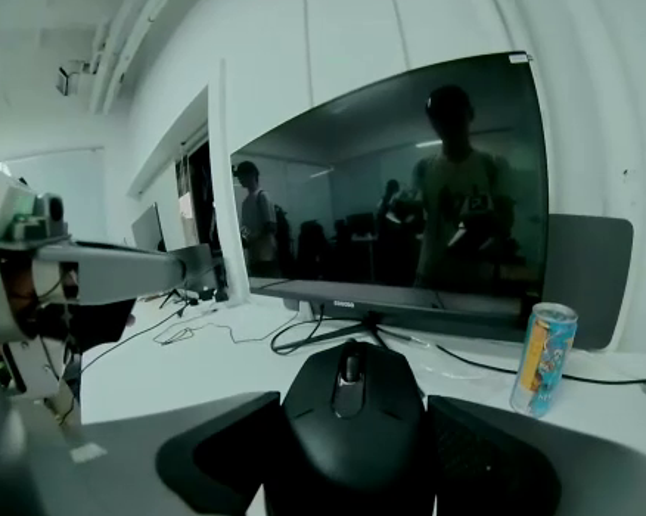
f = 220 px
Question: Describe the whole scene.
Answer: A white desk stands against a white wall, with a large dark monitor, some black cables and a colorful can on it. A black mouse is between the gripper's dark fingers in the foreground, and part of a robot arm or similar equipment is at the left. The monitor's dark screen reflects people in the room.

Question: Which one is closer to the lens, pixel (308,317) or the mouse near (347,463), in this image?
Answer: That's the mouse near (347,463).

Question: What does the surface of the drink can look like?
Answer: The can is light blue with a colorful printed design and an orange-yellow panel.

Question: Does pixel (241,351) fall at a range of less than 270 millimetres from the camera?
Answer: no

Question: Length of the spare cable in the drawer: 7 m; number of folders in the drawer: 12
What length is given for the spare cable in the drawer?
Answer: The spare cable's length is given as 7 m.

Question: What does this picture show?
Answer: A gripper holds a black computer mouse over a white desk that has a monitor and a drink can on it.

Question: How far is pixel (308,317) away from the mouse near (347,463)? Give it in millimeters.
Answer: Roughly 562 millimetres in a straight line.

